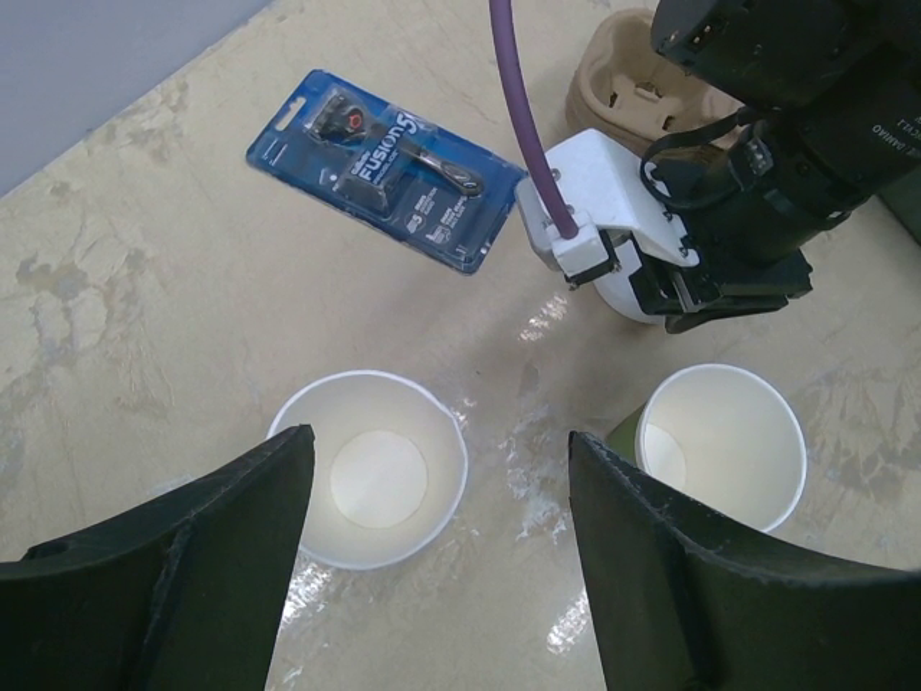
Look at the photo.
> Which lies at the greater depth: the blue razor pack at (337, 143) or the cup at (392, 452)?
The blue razor pack is the farther one.
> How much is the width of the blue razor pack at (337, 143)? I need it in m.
Roughly 0.088m.
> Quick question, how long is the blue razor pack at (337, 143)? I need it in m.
Around 0.198m long.
